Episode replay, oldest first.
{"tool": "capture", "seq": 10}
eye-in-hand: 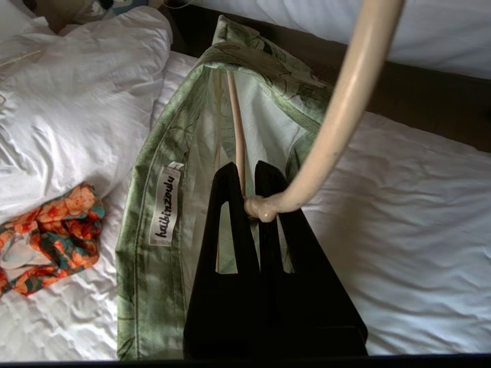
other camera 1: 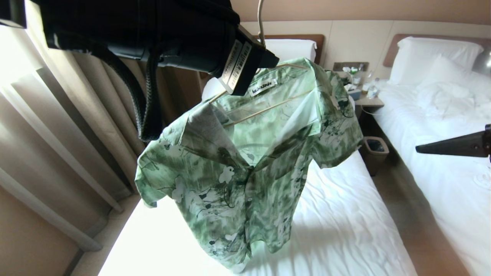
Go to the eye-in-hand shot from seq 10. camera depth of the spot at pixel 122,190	1.032 m
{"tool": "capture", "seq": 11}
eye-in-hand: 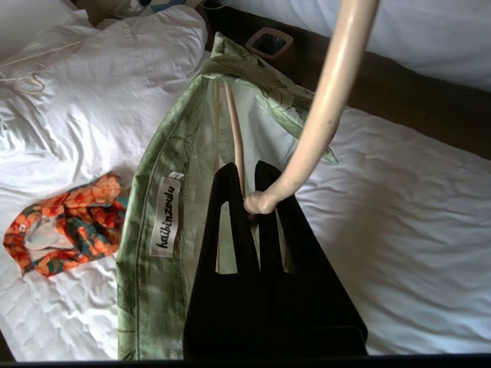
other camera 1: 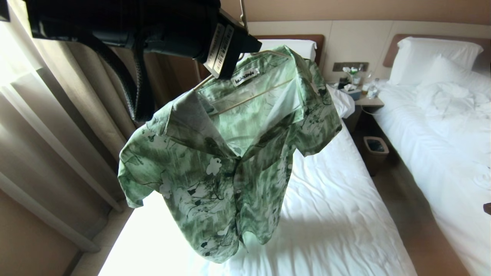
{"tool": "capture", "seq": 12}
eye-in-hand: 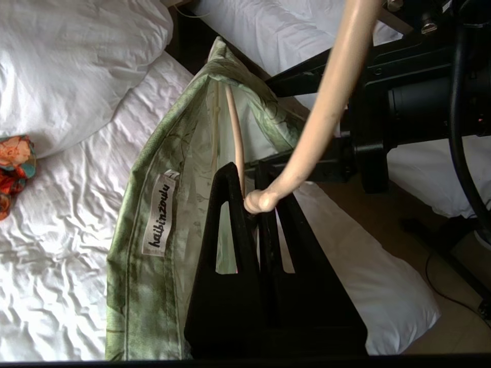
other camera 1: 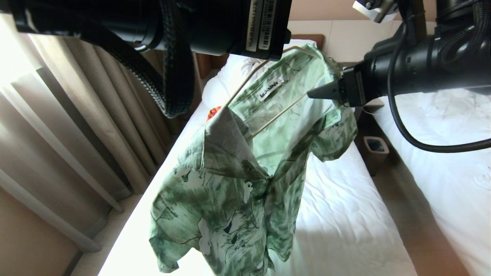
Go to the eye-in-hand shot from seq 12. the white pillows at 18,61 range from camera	0.835 m
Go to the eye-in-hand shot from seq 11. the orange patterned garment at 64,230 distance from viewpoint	0.906 m
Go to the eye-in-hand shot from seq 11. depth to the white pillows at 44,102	0.899 m
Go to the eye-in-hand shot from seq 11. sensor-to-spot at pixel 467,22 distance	1.100 m
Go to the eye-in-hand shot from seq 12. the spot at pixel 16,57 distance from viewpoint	0.829 m
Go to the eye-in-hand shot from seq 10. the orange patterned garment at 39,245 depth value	0.870 m
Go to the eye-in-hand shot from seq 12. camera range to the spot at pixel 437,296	1.472 m
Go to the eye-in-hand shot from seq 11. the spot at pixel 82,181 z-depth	0.987 m
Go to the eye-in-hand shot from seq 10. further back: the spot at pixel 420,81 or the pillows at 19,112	the spot at pixel 420,81
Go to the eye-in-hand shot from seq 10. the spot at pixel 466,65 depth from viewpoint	1.205 m
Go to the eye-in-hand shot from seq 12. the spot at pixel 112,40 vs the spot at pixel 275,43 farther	the spot at pixel 275,43
